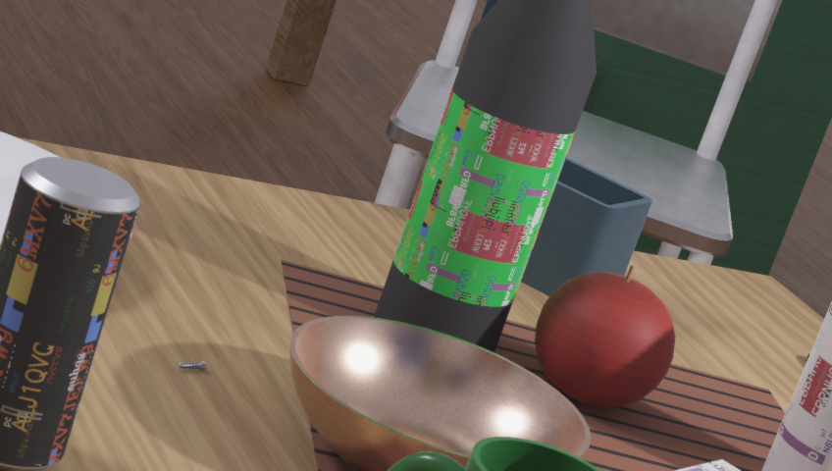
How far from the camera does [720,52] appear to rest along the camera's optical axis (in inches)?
112.86

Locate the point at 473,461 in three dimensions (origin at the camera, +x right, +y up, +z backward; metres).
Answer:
(0.023, -0.090, -0.842)

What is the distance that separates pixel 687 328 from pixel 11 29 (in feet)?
9.41

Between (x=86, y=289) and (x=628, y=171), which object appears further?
(x=628, y=171)

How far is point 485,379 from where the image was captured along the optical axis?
1142 mm

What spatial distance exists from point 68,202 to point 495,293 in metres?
0.39

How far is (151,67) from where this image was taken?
4201mm

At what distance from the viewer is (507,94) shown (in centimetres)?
119.6

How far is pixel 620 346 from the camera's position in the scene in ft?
3.99

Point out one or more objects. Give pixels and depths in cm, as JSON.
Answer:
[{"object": "bowl", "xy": [419, 393], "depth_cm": 113.8}]

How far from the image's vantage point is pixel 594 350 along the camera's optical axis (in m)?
1.22

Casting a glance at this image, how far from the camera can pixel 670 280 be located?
1.56 meters

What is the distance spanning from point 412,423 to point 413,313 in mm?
125

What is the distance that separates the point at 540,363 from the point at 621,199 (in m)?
0.25

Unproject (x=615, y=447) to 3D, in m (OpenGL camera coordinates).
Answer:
(0.114, -0.121, -1.207)

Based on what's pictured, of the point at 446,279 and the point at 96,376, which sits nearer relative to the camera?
the point at 96,376

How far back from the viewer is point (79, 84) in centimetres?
392.5

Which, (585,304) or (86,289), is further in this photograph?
(585,304)
